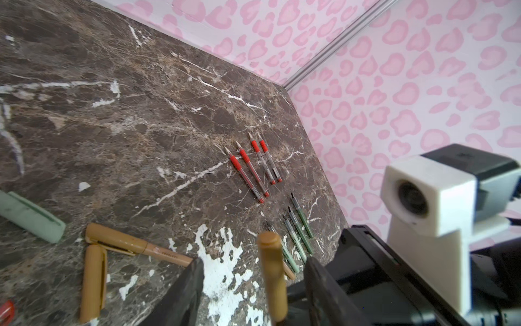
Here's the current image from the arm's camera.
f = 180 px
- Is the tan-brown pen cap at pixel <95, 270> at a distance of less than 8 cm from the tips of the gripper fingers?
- no
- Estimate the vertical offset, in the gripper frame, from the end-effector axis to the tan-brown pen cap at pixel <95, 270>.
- down by 7.4 cm
